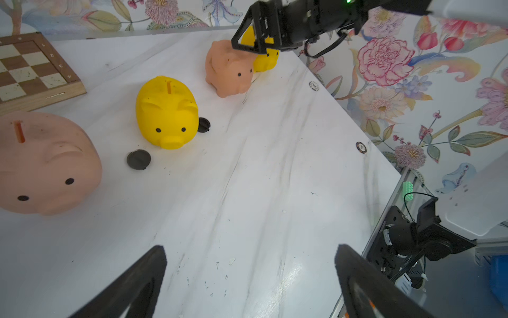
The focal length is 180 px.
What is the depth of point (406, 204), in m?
0.525
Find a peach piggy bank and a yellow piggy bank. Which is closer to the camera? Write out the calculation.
Peach piggy bank: pixel (50, 161), depth ~ 18.9 cm
Yellow piggy bank: pixel (166, 107), depth ~ 26.8 cm
Depths: 18.9 < 26.8
Answer: peach piggy bank
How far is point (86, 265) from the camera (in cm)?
23.3
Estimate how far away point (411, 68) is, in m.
0.524
